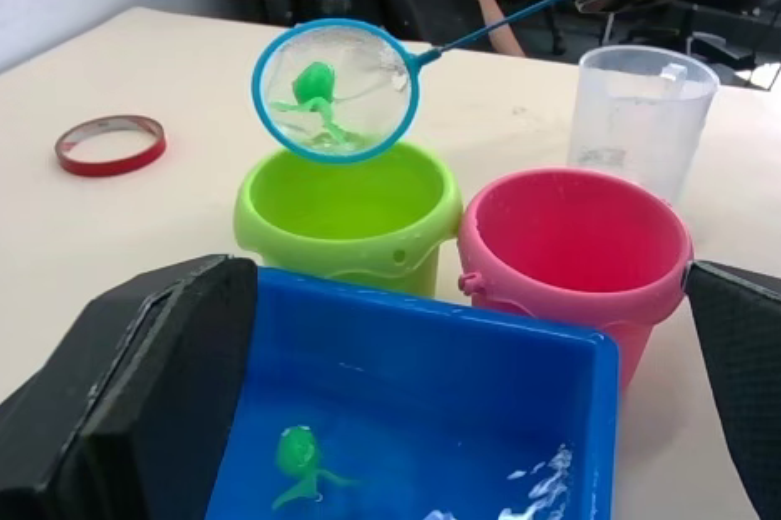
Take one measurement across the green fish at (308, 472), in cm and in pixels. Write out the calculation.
Real span ~ 2.9 cm
Edges: (298, 427), (315, 499)
Span in the image = sqrt((315 - 298)**2 + (499 - 427)**2) = 74 px
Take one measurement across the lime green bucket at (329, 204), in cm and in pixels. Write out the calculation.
Real span ~ 10.1 cm
Edges: (241, 188), (456, 227)
Span in the image = sqrt((456 - 241)**2 + (227 - 188)**2) = 219 px
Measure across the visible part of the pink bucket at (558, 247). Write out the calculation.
Real span ~ 10.0 cm
Edges: (473, 200), (673, 310)
Span in the image = sqrt((673 - 473)**2 + (310 - 200)**2) = 228 px
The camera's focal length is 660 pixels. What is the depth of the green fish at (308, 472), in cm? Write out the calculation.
Depth = focal length * real span / span in the image = 660 * 2.9 / 74 = 25.9 cm
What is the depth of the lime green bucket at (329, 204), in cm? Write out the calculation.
Depth = focal length * real span / span in the image = 660 * 10.1 / 219 = 30.4 cm
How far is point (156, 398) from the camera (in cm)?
6.1
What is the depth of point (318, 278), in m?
0.275
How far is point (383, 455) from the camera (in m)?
0.274
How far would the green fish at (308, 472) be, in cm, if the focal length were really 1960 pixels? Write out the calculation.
Depth = focal length * real span / span in the image = 1960 * 2.9 / 74 = 76.8 cm
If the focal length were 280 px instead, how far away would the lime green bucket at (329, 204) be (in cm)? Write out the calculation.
Depth = focal length * real span / span in the image = 280 * 10.1 / 219 = 12.9 cm
